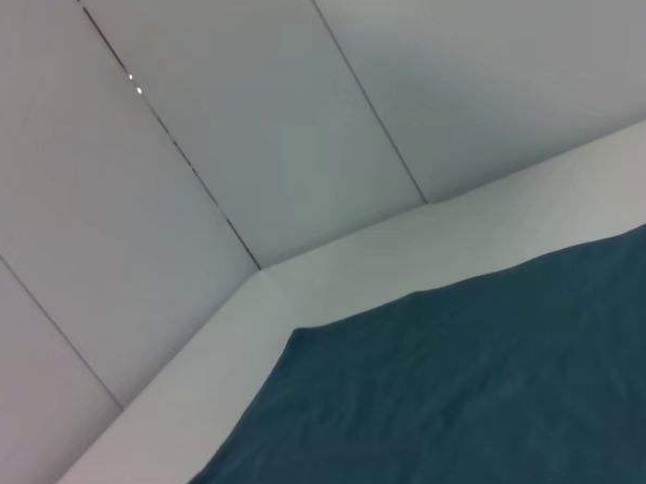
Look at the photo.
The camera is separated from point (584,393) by seventeen inches.
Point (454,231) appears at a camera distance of thirty-three inches.
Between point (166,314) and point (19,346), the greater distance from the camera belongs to point (166,314).
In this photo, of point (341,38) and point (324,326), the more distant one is point (341,38).
